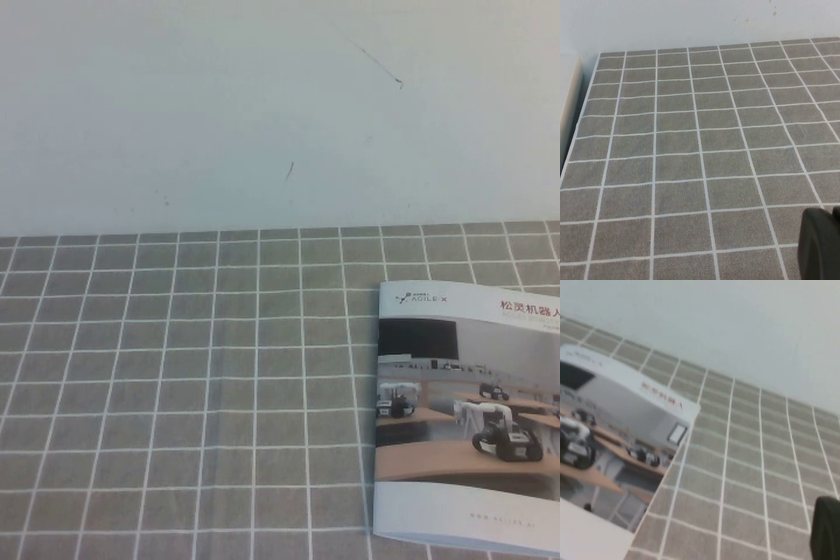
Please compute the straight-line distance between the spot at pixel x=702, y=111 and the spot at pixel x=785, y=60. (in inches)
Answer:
~7.1 in
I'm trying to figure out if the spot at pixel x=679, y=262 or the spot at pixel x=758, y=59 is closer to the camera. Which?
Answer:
the spot at pixel x=679, y=262
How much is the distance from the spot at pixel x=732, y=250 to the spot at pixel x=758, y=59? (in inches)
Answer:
~13.6 in
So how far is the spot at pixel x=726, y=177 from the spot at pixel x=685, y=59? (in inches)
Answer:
~10.7 in
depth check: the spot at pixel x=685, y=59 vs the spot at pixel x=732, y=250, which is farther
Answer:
the spot at pixel x=685, y=59
